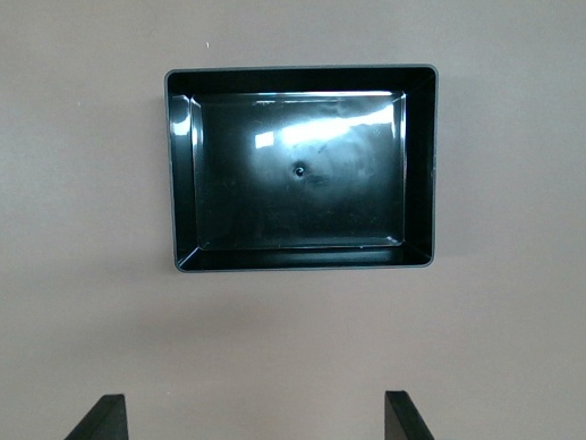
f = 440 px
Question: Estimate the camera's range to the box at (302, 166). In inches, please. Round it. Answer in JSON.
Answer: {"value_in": 25}

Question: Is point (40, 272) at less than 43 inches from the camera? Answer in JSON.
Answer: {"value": true}

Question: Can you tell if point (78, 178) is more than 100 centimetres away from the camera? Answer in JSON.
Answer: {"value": false}

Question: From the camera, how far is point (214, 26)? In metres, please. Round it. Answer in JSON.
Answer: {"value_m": 0.60}

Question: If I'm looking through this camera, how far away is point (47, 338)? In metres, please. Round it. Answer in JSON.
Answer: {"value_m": 0.64}

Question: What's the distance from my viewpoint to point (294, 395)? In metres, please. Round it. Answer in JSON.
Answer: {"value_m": 0.66}

